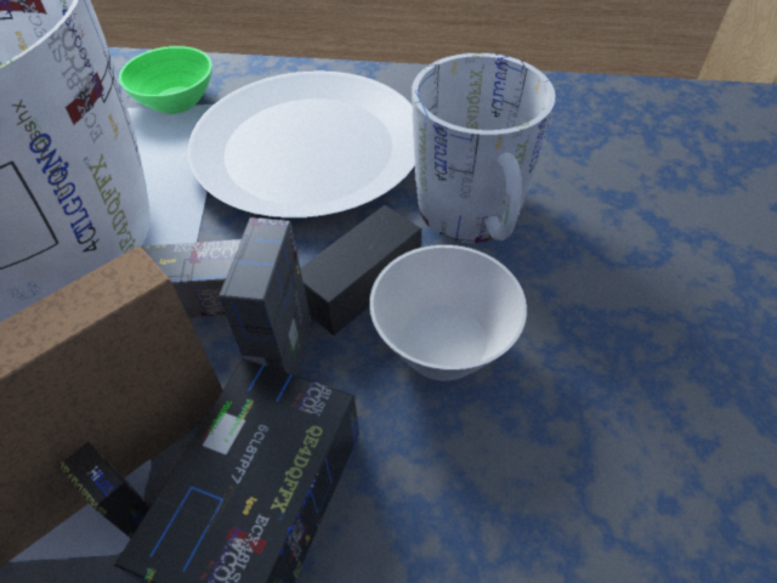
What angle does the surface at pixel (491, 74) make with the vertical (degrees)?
2

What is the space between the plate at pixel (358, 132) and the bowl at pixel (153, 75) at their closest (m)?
0.019

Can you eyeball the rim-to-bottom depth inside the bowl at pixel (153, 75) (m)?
0.032

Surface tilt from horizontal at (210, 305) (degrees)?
90

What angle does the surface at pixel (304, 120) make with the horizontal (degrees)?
0

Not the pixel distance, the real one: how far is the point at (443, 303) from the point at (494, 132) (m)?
0.120

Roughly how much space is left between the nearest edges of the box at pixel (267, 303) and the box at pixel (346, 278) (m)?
0.005

